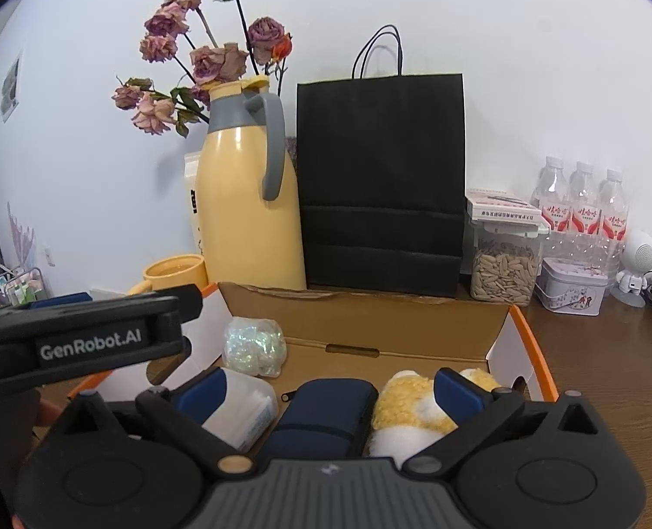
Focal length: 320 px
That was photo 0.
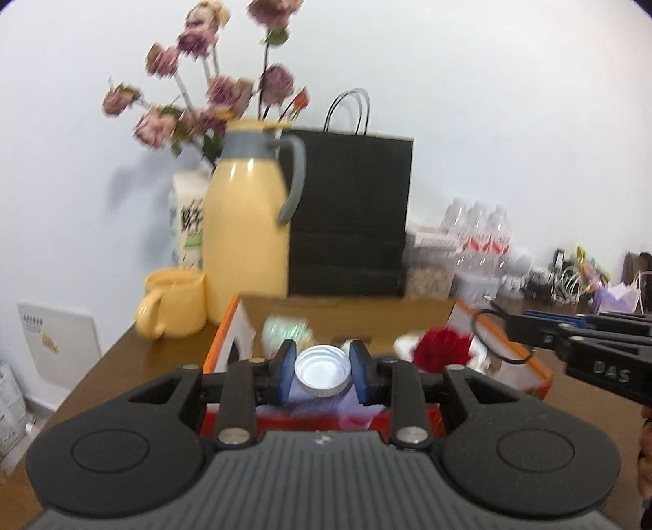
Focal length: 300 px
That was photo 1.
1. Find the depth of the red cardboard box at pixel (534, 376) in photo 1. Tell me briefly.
Close to 252 millimetres.
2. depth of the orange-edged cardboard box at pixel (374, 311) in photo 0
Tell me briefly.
320 millimetres from the camera.
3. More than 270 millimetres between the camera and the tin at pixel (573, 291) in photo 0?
Yes.
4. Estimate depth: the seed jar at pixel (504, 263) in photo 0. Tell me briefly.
Around 405 millimetres.
